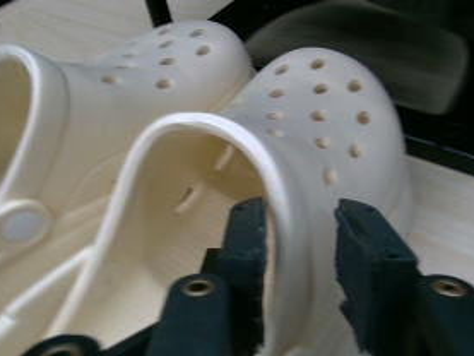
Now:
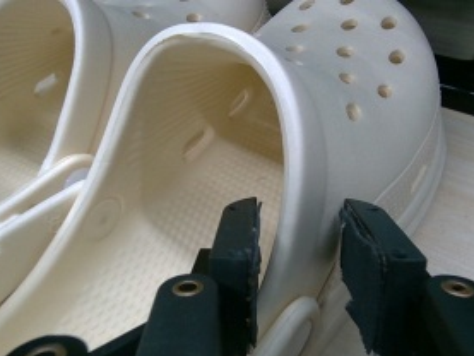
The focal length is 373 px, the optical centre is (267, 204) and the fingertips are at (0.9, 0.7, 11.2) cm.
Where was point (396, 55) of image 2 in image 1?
[363, 116]
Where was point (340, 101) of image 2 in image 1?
[317, 168]
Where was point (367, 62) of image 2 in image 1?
[338, 124]
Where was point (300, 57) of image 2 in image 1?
[280, 126]
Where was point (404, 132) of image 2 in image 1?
[373, 191]
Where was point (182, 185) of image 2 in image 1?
[176, 240]
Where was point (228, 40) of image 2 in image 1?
[218, 128]
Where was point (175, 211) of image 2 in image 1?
[171, 265]
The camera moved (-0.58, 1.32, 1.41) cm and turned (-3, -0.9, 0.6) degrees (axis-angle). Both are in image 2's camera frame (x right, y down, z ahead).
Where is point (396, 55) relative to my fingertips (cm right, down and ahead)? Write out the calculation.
In image 1: (363, 116)
Lens distortion: small
Without the rotation = (363, 116) rotated by (3, 0.9, -0.6) degrees = (370, 94)
Disparity in y = 94 - 55 = 39 px
Pixels from centre = 94 - 204 = -110 px
Depth = (focal length * move down - pixels from centre * move ahead) / disparity = (373 * 1.32 - (-110) * 1.41) / 39 = (492.36 - (-155.1)) / 39 = 647.46 / 39 = 16.6 cm
Right of the camera = (x - centre x) * depth / focal length = (396 - 267) * 16.6 / 373 = 5.7 cm
Down from the camera = (y - centre y) * depth / focal length = (55 - 204) * 16.6 / 373 = -6.6 cm
From the fingertips = (right, down, depth) - fingertips = (5.7, -6.6, 16.6) - (0.9, 0.7, 11.2) = (4.8, -7.3, 5.4) cm
Between the fingers? no
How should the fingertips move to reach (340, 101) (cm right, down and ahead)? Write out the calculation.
In image 1: (317, 168)
Lens distortion: small
Without the rotation = (317, 168) rotated by (3, 0.9, -0.6) degrees = (323, 148)
Disparity in y = 148 - 101 = 47 px
Pixels from centre = 148 - 204 = -56 px
Depth = (focal length * move down - pixels from centre * move ahead) / disparity = (373 * 1.32 - (-56) * 1.41) / 47 = (492.36 - (-78.96)) / 47 = 571.32 / 47 = 12.2 cm
Right of the camera = (x - centre x) * depth / focal length = (340 - 267) * 12.2 / 373 = 2.4 cm
Down from the camera = (y - centre y) * depth / focal length = (101 - 204) * 12.2 / 373 = -3.4 cm
From the fingertips = (right, down, depth) - fingertips = (2.4, -3.4, 12.2) - (0.9, 0.7, 11.2) = (1.5, -4.1, 1.0) cm
Between the fingers? no
